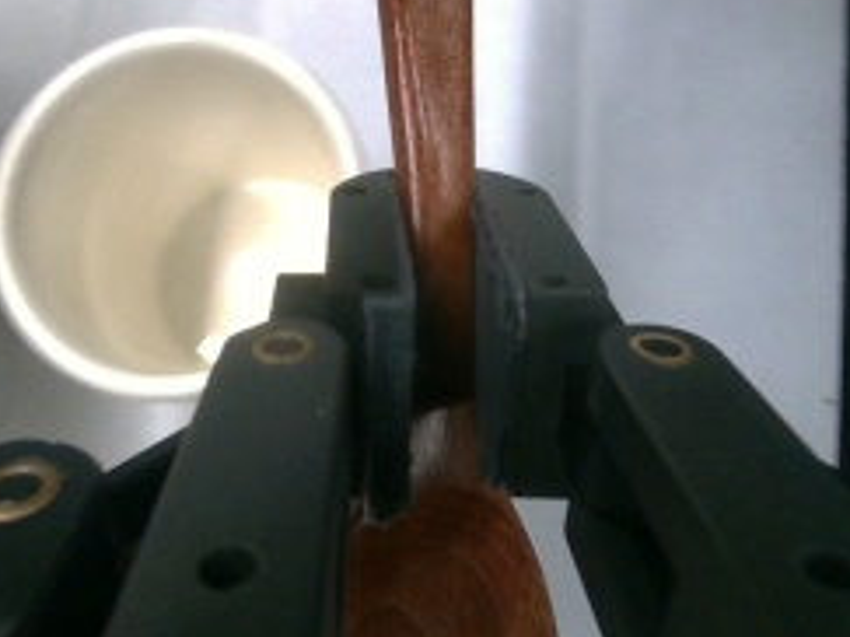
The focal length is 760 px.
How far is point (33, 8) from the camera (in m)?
0.210
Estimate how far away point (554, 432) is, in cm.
9.1
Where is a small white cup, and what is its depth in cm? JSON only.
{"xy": [180, 152], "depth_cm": 16.6}
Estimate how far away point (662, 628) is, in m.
0.066
